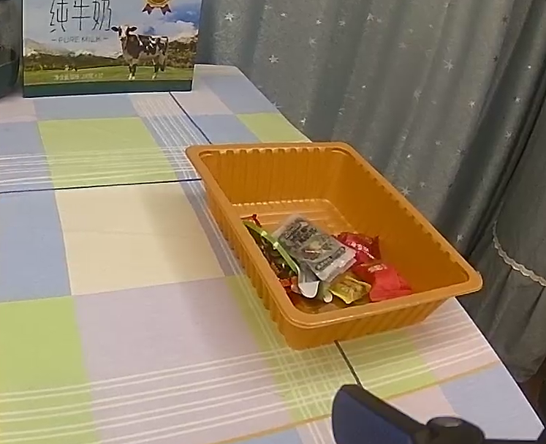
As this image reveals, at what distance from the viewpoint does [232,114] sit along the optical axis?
2.704ft

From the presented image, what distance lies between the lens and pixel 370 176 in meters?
0.622

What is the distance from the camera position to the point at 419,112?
1372 mm

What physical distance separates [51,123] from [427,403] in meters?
0.579

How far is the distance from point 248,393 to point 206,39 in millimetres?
809

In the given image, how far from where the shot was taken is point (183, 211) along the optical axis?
23.34 inches

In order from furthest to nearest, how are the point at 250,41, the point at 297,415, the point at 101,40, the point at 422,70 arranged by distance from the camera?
1. the point at 422,70
2. the point at 250,41
3. the point at 101,40
4. the point at 297,415

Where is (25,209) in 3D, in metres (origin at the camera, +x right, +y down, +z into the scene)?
(-0.258, -0.015, 0.532)

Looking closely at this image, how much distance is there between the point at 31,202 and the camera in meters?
0.544

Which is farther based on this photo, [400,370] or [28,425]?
[400,370]

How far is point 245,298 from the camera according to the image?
0.499 metres

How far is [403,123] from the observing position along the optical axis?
4.620 feet

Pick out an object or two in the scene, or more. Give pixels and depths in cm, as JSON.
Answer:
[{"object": "blue milk carton", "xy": [110, 28], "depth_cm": 75.6}, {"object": "orange plastic tray", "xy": [388, 203], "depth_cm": 59.4}]

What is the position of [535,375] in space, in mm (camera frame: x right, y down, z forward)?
(907, 485, 1637)

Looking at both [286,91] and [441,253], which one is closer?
[441,253]

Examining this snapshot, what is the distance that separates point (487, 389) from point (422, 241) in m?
0.164

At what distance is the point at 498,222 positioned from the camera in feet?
5.081

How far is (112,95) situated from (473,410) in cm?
66.4
